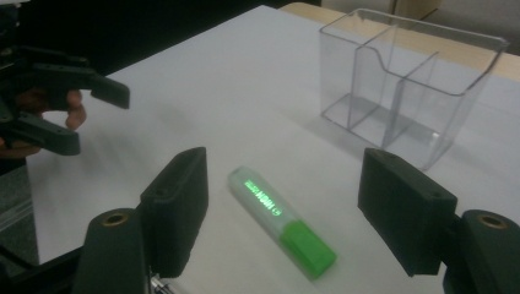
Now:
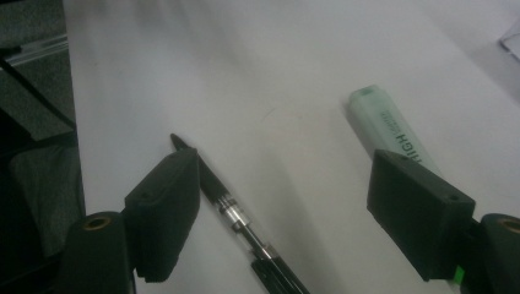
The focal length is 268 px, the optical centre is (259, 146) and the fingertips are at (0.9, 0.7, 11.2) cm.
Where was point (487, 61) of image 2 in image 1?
[317, 128]
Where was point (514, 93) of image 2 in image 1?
[341, 146]
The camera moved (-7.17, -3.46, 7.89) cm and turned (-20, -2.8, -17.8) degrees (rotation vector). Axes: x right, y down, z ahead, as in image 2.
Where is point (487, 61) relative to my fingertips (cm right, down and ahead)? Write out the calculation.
Same point in image 1: (317, 128)
Lens distortion: small
Without the rotation = (317, 128) rotated by (20, 2.8, 17.8) degrees = (354, 52)
Parallax in x = 354 - 487 = -133 px
Pixels from centre = 354 - 259 = 95 px
Depth = (focal length × move right - pixels from centre × move ahead) / parallax = (268 × (-7.17) - 95 × 7.89) / (-133) = (-1921.56 - 749.55) / (-133) = -2671.11 / (-133) = 20.1 cm
Right of the camera ≈ 17.3 cm
Down from the camera ≈ -6.5 cm
Offset = (right, down, depth) - fingertips = (17.3, -6.5, 20.1) - (0.9, 0.7, 11.2) = (16.4, -7.2, 8.9) cm
Between the fingers? no
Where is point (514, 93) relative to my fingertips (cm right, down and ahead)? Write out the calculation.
Same point in image 1: (341, 146)
Lens distortion: small
Without the rotation = (341, 146) rotated by (20, 2.8, 17.8) degrees = (370, 79)
Parallax in x = 370 - 514 = -144 px
Pixels from centre = 370 - 259 = 111 px
Depth = (focal length × move right - pixels from centre × move ahead) / parallax = (268 × (-7.17) - 111 × 7.89) / (-144) = (-1921.56 - 875.79) / (-144) = -2797.35 / (-144) = 19.4 cm
Right of the camera ≈ 18.6 cm
Down from the camera ≈ -3.9 cm
Offset = (right, down, depth) - fingertips = (18.6, -3.9, 19.4) - (0.9, 0.7, 11.2) = (17.7, -4.6, 8.2) cm
Between the fingers? no
